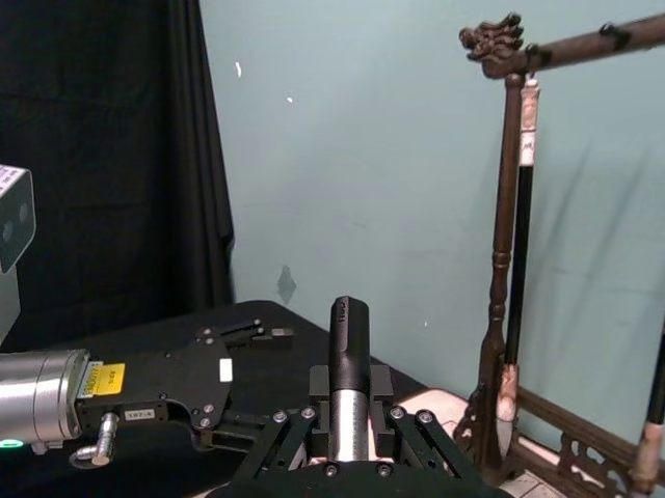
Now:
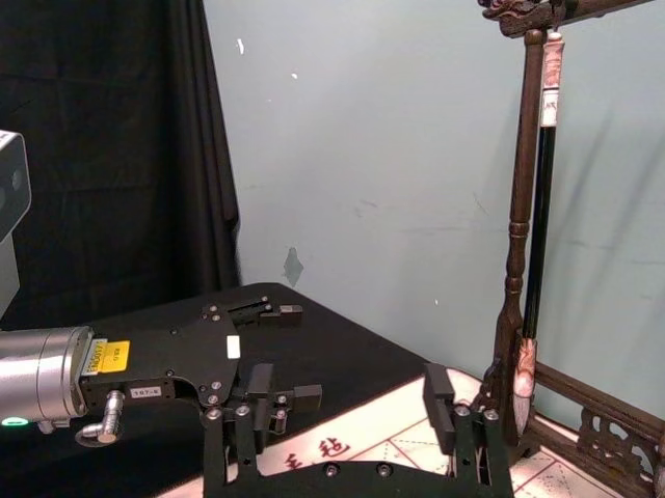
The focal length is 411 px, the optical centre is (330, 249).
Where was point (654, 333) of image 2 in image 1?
[631, 359]
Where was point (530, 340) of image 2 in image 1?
[512, 366]
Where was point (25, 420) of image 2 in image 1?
[20, 442]
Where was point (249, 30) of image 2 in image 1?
[247, 54]
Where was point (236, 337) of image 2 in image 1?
[228, 360]
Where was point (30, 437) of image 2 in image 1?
[24, 457]
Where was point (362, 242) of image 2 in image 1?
[354, 262]
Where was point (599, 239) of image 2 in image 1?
[579, 267]
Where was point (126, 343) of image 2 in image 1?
[121, 366]
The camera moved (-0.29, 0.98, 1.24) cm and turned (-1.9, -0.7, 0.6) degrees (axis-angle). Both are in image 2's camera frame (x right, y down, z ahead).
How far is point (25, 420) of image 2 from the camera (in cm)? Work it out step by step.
Same point in image 1: (20, 442)
Lens distortion: small
Without the rotation = (20, 442) rotated by (1.9, 0.7, -0.6) degrees = (34, 427)
Disparity in x = 34 - 25 = 9 px, too small to triangulate
Estimated depth ≈ 24.6 cm
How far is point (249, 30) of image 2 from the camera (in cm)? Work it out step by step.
Same point in image 1: (247, 54)
Lens distortion: small
Without the rotation = (247, 54) rotated by (1.9, 0.7, -0.6) degrees = (249, 38)
Disparity in y = 38 - 30 = 8 px, too small to triangulate
Estimated depth ≈ 73.9 cm
